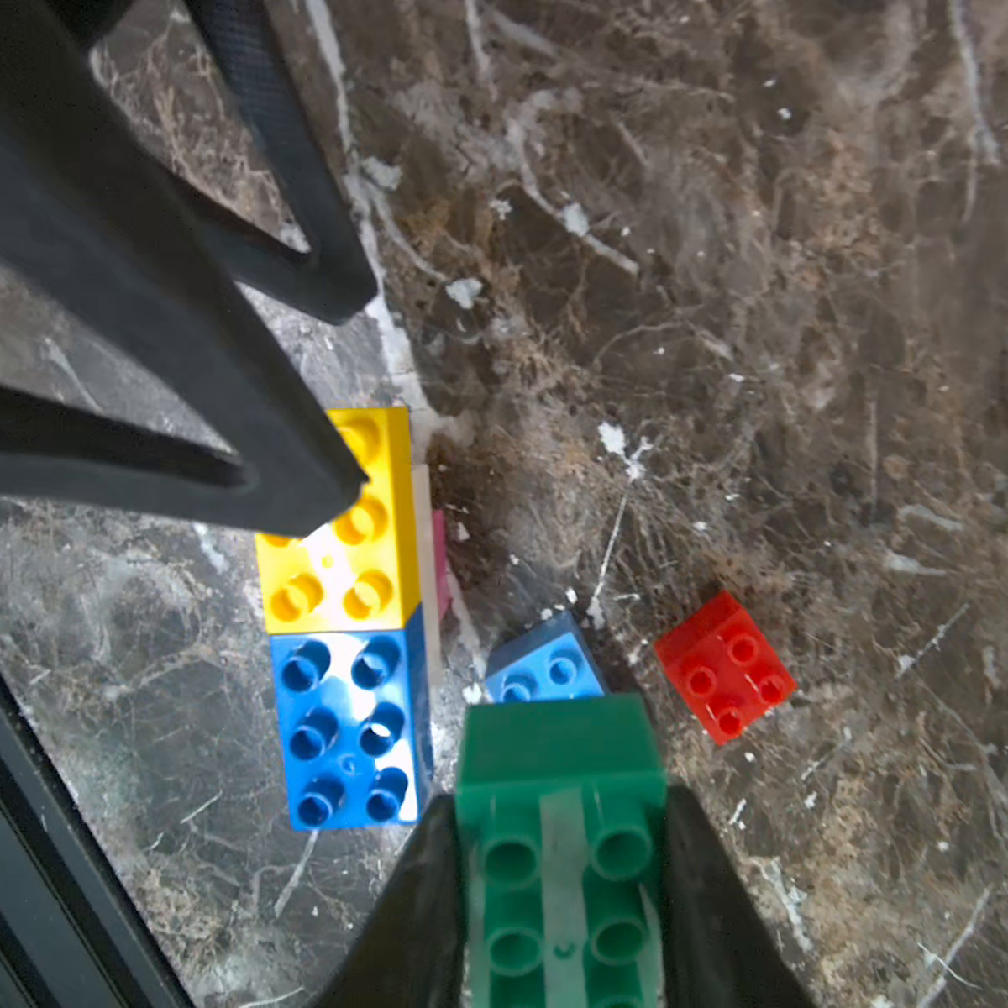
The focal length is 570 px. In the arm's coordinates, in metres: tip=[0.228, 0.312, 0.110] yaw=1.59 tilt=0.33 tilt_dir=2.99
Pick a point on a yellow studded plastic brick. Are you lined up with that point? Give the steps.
Yellow studded plastic brick: at (342, 575)
Spot straight below the gripper: (565, 824)
Error right in the picture ≈ -0.048 m
Error up in the picture ≈ 0.030 m
Picture right, in the arm's axes = (cos(yaw), sin(yaw)) = (cos(1.59), sin(1.59)) = (-0.019, 1.000)
Picture up, in the arm's axes = (-sin(yaw), cos(yaw)) = (-1.000, -0.019)
Move = error right * picture right + error up * picture up = -0.048 * (-0.019, 1.000) + 0.030 * (-1.000, -0.019) = (-0.029, -0.049) m
New position = tip + move = (0.228, 0.312) + (-0.029, -0.049) = (0.199, 0.263) m
Distance to move = sqrt((-0.029)^2 + (-0.049)^2) = 0.057 m
Lined up (within 0.02 m)? 0.057 >= 0.02, so no
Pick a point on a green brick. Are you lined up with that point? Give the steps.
Green brick: at (560, 782)
Spot straight below the gripper: (565, 824)
Error right in the picture ≈ -0.002 m
Error up in the picture ≈ 0.013 m
Picture right, in the arm's axes = (cos(yaw), sin(yaw)) = (cos(1.59), sin(1.59)) = (-0.019, 1.000)
Picture up, in the arm's axes = (-sin(yaw), cos(yaw)) = (-1.000, -0.019)
Move = error right * picture right + error up * picture up = -0.002 * (-0.019, 1.000) + 0.013 * (-1.000, -0.019) = (-0.013, -0.002) m
New position = tip + move = (0.228, 0.312) + (-0.013, -0.002) = (0.215, 0.310) m
Distance to move = sqrt((-0.013)^2 + (-0.002)^2) = 0.013 m
Lined up (within 0.02 m)? 0.013 < 0.02, so yes
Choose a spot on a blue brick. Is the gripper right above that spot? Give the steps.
Blue brick: at (348, 680)
Spot straight below the gripper: (565, 824)
Error right in the picture ≈ -0.048 m
Error up in the picture ≈ 0.006 m
Picture right, in the arm's axes = (cos(yaw), sin(yaw)) = (cos(1.59), sin(1.59)) = (-0.019, 1.000)
Picture up, in the arm's axes = (-sin(yaw), cos(yaw)) = (-1.000, -0.019)
Move = error right * picture right + error up * picture up = -0.048 * (-0.019, 1.000) + 0.006 * (-1.000, -0.019) = (-0.005, -0.048) m
New position = tip + move = (0.228, 0.312) + (-0.005, -0.048) = (0.223, 0.264) m
Distance to move = sqrt((-0.005)^2 + (-0.048)^2) = 0.048 m
Lined up (within 0.02 m)? 0.048 >= 0.02, so no
